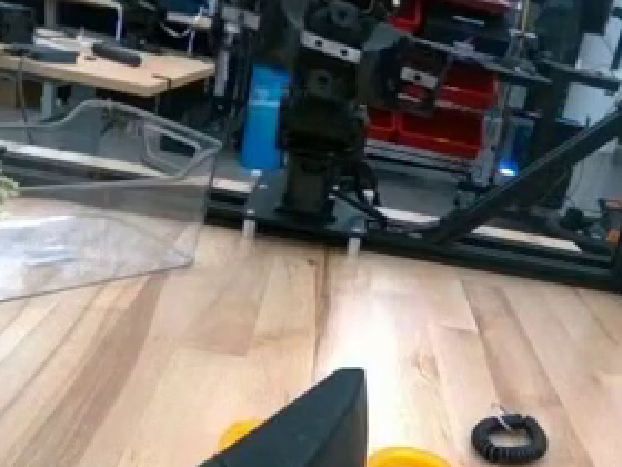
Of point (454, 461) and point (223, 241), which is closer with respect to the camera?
point (454, 461)

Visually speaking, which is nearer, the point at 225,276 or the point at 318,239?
the point at 225,276

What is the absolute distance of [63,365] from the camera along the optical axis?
0.470 metres

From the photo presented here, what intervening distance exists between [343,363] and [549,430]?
0.155 meters

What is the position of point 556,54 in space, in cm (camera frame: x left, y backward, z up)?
(-133.6, -380.8, 97.5)

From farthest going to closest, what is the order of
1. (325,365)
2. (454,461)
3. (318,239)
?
(318,239) > (325,365) > (454,461)

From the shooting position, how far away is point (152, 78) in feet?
6.812

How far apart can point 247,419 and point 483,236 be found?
0.461 meters

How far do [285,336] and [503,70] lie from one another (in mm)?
3363

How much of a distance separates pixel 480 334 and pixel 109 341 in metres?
0.297

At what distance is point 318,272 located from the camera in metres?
0.691

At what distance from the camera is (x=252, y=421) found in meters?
0.438

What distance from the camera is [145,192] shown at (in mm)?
606

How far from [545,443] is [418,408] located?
88mm

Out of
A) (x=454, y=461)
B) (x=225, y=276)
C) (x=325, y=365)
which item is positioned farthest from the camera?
(x=225, y=276)

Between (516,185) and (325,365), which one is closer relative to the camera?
(325,365)

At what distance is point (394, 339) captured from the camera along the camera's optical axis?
1.883 feet

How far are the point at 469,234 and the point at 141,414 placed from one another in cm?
49.0

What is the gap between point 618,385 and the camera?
549 mm

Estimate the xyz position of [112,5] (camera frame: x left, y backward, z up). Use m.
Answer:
(0.914, -3.687, 1.071)

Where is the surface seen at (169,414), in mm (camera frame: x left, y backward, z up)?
(80, -433, -106)

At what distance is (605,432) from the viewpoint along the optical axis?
18.71 inches

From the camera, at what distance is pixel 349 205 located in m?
0.824
